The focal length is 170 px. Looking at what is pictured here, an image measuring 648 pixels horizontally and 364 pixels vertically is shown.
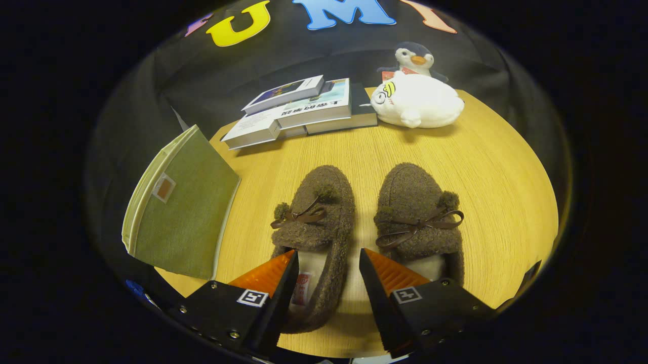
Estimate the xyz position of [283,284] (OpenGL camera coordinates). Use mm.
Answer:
(-29, -69, -85)

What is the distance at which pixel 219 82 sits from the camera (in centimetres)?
48.3

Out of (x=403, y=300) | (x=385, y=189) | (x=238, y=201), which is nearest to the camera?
(x=403, y=300)

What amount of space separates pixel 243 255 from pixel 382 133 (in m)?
0.357

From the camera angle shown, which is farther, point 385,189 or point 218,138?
point 218,138

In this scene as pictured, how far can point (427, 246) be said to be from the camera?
0.105 meters

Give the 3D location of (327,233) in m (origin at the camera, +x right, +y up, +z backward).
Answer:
(-0.002, -0.048, -0.147)

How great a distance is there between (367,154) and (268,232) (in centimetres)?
22.2

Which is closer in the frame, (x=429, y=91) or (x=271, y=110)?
(x=429, y=91)

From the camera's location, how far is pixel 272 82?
539 mm

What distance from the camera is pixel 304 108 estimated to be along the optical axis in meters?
0.310

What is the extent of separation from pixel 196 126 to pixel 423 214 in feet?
1.195

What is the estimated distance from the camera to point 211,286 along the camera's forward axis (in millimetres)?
59

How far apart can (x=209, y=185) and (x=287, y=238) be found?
21.3cm

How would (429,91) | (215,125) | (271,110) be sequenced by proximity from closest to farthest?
(429,91), (271,110), (215,125)

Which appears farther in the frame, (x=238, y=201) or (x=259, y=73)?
(x=259, y=73)

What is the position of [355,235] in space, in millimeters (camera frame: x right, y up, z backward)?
(35, -70, -204)

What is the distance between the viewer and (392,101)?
0.254 metres

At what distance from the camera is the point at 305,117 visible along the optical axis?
0.308 meters

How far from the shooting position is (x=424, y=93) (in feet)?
0.706

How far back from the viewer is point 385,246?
128 mm

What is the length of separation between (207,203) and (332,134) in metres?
0.289

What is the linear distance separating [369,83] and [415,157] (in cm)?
52.0
